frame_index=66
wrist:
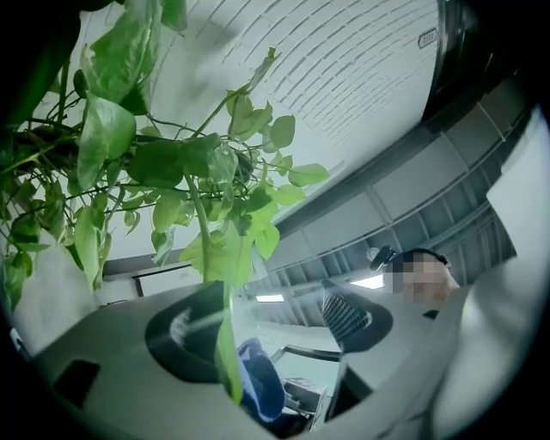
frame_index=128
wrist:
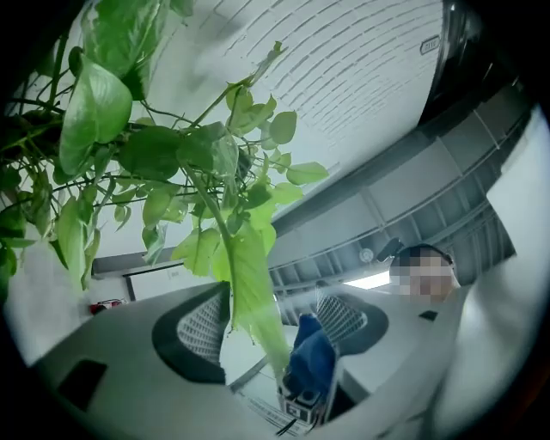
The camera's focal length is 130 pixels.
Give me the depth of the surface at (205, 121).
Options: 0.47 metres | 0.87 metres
0.47 metres
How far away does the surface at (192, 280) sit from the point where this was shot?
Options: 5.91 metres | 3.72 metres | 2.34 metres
3.72 metres
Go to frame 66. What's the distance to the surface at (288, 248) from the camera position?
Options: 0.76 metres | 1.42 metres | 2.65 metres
2.65 metres
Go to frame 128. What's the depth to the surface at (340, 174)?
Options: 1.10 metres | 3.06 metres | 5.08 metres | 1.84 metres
1.84 metres
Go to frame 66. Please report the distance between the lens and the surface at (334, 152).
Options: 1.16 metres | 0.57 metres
1.16 metres
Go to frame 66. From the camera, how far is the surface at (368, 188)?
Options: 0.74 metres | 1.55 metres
1.55 metres
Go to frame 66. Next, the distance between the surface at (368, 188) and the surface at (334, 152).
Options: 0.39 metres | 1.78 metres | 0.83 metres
0.83 metres
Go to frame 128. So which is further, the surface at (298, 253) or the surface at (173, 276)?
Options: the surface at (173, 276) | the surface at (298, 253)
the surface at (173, 276)
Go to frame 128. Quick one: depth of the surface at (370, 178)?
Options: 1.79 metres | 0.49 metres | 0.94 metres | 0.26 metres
1.79 metres
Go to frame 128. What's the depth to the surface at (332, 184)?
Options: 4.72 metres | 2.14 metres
2.14 metres
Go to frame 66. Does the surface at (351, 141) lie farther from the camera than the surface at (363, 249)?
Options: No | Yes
No
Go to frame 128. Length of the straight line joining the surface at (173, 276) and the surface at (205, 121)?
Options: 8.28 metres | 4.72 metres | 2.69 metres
4.72 metres
